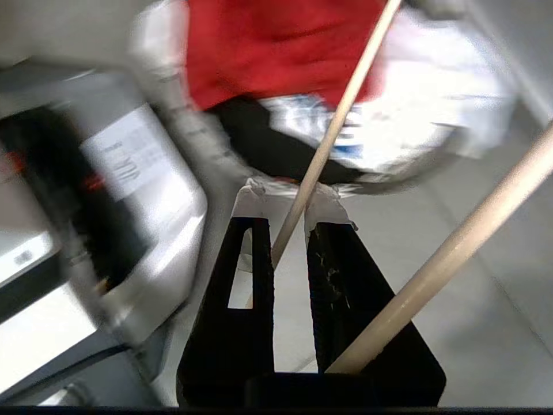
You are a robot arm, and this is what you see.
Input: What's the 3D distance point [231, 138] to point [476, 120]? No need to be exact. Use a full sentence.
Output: Taking depth into account, point [231, 138] and point [476, 120] are 12 in apart.
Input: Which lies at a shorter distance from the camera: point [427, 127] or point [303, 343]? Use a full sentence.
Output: Of point [427, 127] and point [303, 343], the shallower in depth is point [427, 127].
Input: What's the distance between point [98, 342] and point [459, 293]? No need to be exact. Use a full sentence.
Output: The distance separating point [98, 342] and point [459, 293] is roughly 30 in.
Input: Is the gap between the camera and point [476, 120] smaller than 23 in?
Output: yes
